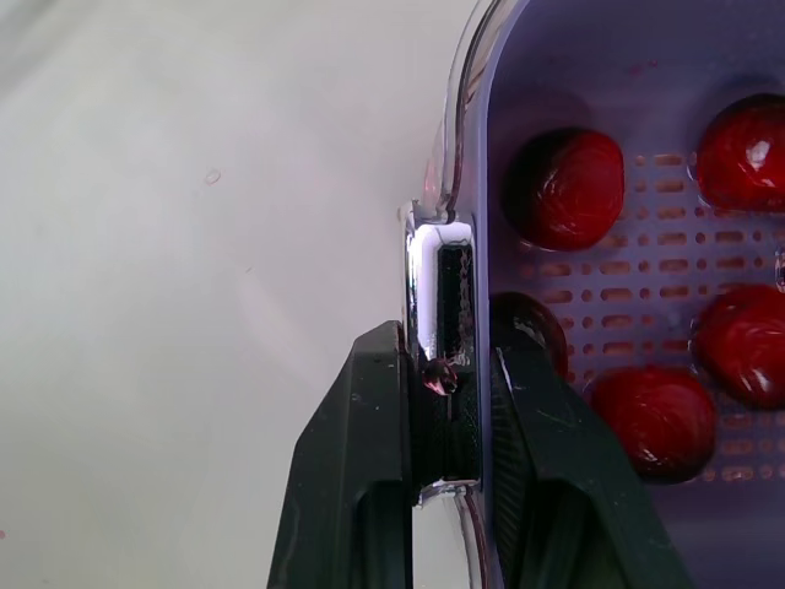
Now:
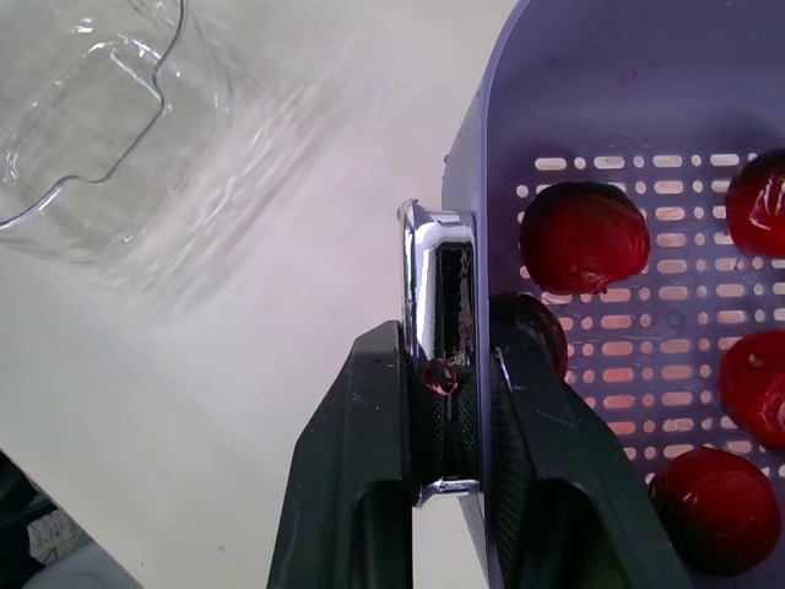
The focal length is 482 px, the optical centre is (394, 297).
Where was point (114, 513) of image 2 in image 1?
out of view
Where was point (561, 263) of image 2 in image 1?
moved
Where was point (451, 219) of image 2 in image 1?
moved
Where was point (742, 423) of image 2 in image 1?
moved
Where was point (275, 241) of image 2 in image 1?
[98, 18]
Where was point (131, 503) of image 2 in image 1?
out of view
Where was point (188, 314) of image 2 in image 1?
out of view
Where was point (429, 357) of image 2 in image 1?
moved
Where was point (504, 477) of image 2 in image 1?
on the gripper
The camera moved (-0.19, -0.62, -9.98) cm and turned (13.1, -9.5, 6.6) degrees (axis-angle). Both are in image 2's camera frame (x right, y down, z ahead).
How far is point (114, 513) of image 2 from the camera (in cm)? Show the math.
Same point in image 1: out of view, so can't triangulate
Depth: about 23.8 cm
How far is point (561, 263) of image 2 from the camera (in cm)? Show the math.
Same point in image 1: it moved, so can't triangulate
Depth: about 11.6 cm
